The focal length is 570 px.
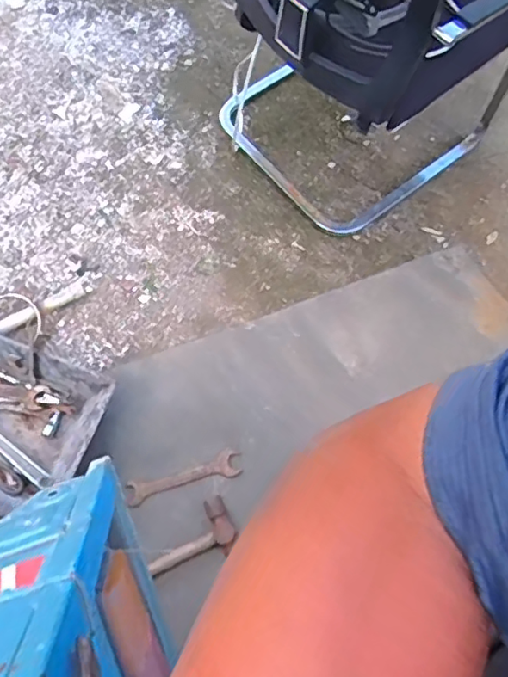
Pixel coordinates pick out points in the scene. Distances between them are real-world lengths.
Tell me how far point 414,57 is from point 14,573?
1.09m

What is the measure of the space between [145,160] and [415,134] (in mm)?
729

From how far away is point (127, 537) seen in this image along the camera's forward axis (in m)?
0.52

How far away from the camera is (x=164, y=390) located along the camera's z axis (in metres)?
1.30

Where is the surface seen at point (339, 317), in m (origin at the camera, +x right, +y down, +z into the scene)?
(0.202, -0.054, 1.369)

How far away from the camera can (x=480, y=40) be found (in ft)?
3.29

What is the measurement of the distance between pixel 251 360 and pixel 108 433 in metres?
0.35

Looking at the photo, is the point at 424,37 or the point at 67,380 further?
the point at 67,380

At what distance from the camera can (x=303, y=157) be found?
59.46 inches

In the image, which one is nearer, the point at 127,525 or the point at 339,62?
the point at 127,525

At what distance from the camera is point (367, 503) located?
19.6cm

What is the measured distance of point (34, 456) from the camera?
4.128ft

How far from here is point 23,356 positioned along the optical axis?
1.26 metres

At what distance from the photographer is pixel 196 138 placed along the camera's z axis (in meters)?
1.56

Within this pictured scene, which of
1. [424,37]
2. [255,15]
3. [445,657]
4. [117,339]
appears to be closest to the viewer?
[445,657]

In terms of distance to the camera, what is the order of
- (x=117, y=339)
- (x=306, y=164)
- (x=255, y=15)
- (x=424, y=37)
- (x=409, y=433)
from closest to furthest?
(x=409, y=433) < (x=424, y=37) < (x=255, y=15) < (x=117, y=339) < (x=306, y=164)

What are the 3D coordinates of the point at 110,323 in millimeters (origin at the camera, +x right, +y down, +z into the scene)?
(-346, -40, 1368)

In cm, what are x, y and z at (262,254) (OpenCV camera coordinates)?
(2.0, -21.6, 142.8)

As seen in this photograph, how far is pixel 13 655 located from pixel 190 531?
86.3 centimetres

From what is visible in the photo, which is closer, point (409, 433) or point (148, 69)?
point (409, 433)

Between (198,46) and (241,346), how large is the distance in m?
0.99

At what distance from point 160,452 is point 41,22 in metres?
1.38

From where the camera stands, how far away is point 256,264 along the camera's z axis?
142.0cm
